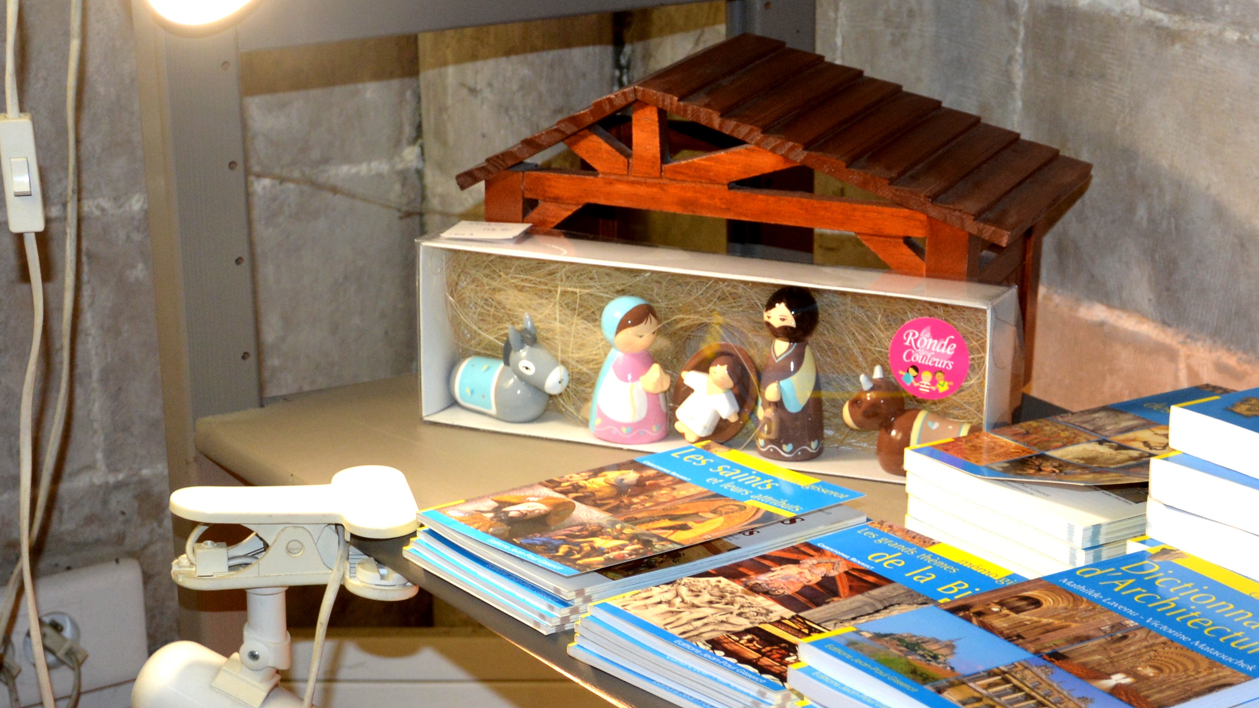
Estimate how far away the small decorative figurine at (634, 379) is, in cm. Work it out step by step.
Endpoints: (640, 297), (621, 444)
Physical span ≈ 7.8 cm
Span in the image = √((640 - 621)² + (444 - 297)²) = 148 px
Focal length ≈ 3100 px
Distance = focal length × physical span / span in the image = 3100 × 7.8 / 148 = 163.4 cm
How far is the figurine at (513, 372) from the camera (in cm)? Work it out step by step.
Endpoints: (454, 399), (538, 339)
Physical span ≈ 5.5 cm
Span in the image = √((538 - 454)² + (399 - 339)²) = 103 px
Distance = focal length × physical span / span in the image = 3100 × 5.5 / 103 = 165.5 cm
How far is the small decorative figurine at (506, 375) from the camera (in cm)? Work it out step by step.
Endpoints: (456, 401), (538, 341)
Physical span ≈ 5.4 cm
Span in the image = √((538 - 456)² + (401 - 341)²) = 102 px
Distance = focal length × physical span / span in the image = 3100 × 5.4 / 102 = 164.1 cm
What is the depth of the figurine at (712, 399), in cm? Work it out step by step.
Endpoints: (720, 343), (721, 444)
Physical span ≈ 5.3 cm
Span in the image = √((721 - 720)² + (444 - 343)²) = 101 px
Distance = focal length × physical span / span in the image = 3100 × 5.3 / 101 = 162.7 cm
